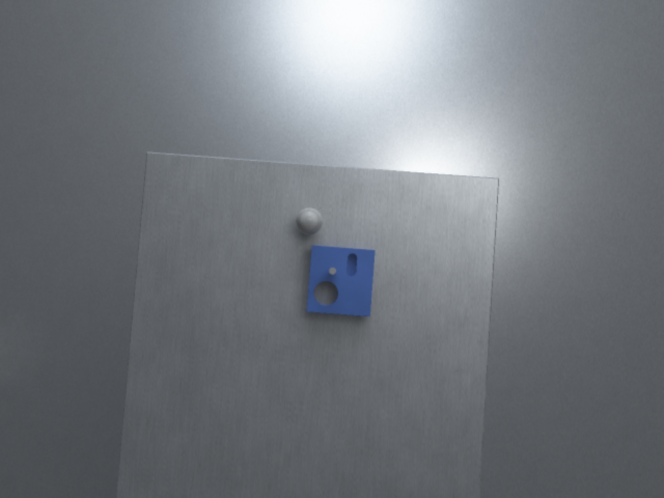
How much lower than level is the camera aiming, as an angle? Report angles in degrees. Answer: 87
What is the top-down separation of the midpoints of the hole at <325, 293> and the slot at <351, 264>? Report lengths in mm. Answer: 57
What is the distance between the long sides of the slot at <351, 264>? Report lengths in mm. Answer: 14
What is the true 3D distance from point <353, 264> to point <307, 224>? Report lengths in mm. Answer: 91
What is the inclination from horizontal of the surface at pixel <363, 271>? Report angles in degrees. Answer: 0
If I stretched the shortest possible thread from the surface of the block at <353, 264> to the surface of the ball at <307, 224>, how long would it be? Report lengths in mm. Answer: 16
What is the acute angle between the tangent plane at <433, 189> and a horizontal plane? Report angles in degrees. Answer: 0
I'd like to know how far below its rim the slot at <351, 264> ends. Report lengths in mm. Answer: 9
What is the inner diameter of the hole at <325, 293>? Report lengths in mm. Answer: 36
